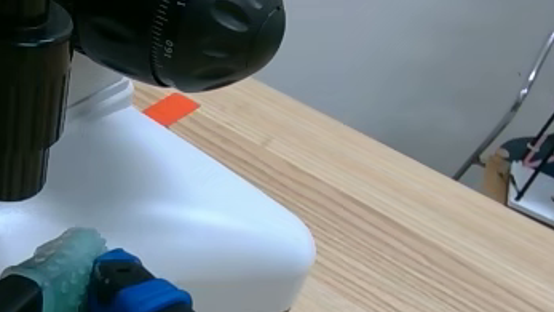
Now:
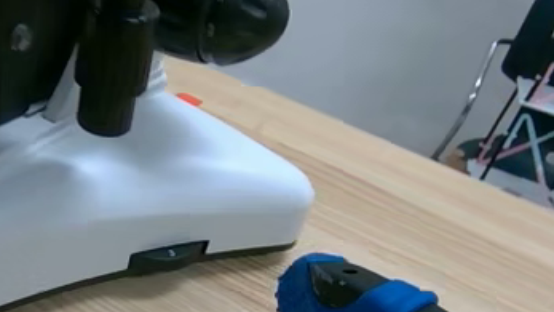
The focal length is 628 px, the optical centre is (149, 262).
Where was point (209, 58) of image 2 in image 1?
[170, 83]
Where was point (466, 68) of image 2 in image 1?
[521, 53]
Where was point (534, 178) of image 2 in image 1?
out of view
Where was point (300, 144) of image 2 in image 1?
[313, 165]
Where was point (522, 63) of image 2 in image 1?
out of view
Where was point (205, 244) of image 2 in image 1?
out of view
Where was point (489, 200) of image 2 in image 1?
[540, 246]
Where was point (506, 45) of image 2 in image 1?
out of view
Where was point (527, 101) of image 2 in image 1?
out of view
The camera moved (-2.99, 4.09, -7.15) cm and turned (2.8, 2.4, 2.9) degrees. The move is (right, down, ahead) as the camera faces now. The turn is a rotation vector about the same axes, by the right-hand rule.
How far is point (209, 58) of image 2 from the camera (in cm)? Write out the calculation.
Match in image 1: (170, 83)
Lens distortion: small
Without the rotation = (170, 83) rotated by (-2.8, -2.4, -2.9) degrees = (135, 116)
Parallax in x = 135 - 209 = -74 px
Pixels from centre = 135 - 149 = -14 px
Depth = (focal length · move right - pixels from centre · move ahead) / parallax = (628 · (-2.99) - (-14) · (-7.15)) / (-74) = (-1877.72 - 100.1) / (-74) = -1977.82 / (-74) = 26.7 cm
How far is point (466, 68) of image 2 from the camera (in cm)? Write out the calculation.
Match in image 1: (521, 53)
Lens distortion: too large to triangulate
Estimated depth ≈ 120.5 cm
